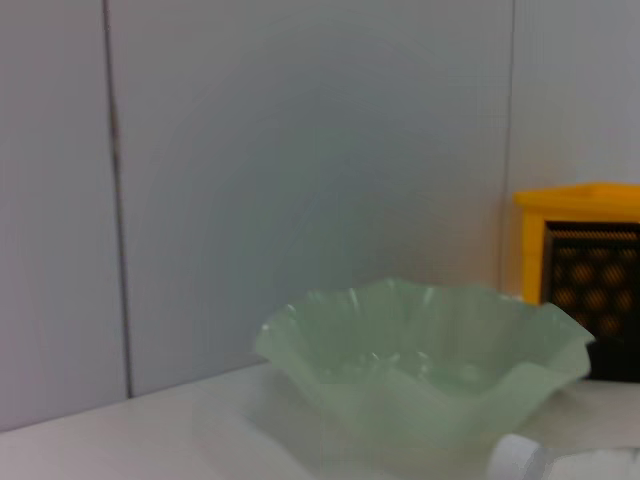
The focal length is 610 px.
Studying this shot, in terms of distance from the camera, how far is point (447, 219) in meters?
0.595

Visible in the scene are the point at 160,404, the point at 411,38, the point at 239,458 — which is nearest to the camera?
the point at 239,458

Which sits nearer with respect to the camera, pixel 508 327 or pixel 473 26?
pixel 508 327

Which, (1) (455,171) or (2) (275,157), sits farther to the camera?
(1) (455,171)

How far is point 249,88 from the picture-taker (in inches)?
17.92

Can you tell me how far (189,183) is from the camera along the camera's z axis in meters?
0.439

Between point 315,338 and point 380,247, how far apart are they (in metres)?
0.113

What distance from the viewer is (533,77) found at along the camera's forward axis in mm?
636

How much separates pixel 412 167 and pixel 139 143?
0.254 meters

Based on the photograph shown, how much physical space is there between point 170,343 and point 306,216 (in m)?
0.147

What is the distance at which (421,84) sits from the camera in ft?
1.807

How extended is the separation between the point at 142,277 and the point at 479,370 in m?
0.266

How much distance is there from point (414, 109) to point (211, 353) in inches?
10.96

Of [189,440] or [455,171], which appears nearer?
[189,440]

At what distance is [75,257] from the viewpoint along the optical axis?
1.324ft

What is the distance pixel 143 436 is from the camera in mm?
400

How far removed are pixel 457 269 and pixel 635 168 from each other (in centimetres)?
32.6

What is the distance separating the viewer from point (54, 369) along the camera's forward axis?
40.9 cm

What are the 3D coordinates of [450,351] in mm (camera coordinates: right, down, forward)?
(111, 88, 495)

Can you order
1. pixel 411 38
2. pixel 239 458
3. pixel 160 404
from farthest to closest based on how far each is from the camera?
pixel 411 38, pixel 160 404, pixel 239 458

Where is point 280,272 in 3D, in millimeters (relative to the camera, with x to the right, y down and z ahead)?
(-27, 24, 495)

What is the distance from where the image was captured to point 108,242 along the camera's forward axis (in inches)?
16.30

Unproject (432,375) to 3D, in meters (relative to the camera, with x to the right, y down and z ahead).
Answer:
(0.094, 0.105, 0.483)
